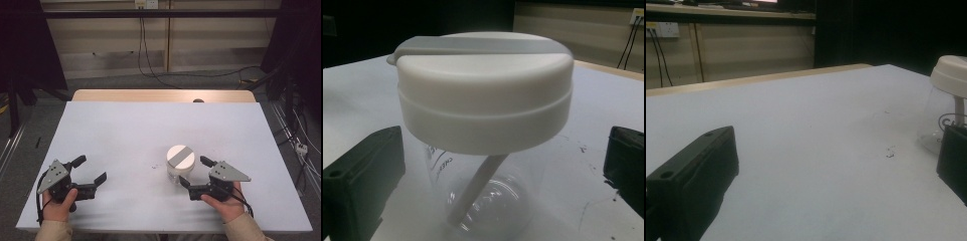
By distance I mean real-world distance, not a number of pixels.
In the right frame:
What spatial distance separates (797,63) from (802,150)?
168.8 cm

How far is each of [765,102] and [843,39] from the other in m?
1.241

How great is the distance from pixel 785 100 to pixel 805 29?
154.0 cm

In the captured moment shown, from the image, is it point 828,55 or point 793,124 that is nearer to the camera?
point 793,124

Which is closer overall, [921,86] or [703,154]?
[703,154]

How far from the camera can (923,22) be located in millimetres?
823

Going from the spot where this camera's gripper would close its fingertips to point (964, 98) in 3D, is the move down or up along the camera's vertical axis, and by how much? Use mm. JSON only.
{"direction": "up", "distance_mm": 32}

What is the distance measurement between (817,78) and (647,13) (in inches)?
45.28

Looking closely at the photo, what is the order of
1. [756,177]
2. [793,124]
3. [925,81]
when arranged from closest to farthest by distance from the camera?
[756,177]
[793,124]
[925,81]

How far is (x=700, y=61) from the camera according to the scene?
4.613 feet

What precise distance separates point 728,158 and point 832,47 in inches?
63.15

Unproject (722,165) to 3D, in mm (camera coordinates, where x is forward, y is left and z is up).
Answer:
(77, 29, -16)

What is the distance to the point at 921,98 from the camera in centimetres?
45.8

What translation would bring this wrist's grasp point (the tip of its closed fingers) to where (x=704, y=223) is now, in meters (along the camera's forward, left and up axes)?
(-0.046, 0.045, -0.024)

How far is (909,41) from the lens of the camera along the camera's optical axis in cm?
88.9

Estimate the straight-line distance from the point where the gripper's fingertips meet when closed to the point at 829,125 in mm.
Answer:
213

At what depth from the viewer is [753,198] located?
7.81 inches

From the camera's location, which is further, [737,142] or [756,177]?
[737,142]

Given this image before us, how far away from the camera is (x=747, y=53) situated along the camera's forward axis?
1578 mm

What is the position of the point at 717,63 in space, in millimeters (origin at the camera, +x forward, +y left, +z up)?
(1488, 597, 382)

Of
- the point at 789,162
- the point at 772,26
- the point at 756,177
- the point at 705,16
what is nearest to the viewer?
the point at 756,177

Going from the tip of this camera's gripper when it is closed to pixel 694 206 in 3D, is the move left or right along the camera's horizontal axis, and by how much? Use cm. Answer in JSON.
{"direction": "left", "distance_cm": 4.6}

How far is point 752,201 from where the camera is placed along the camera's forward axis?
0.641ft

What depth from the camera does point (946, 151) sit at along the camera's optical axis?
3.24 inches

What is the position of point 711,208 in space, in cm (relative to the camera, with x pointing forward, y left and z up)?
(7.0, 3.0, -2.8)

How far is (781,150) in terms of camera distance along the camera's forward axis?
0.869 feet

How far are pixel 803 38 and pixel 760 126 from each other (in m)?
1.630
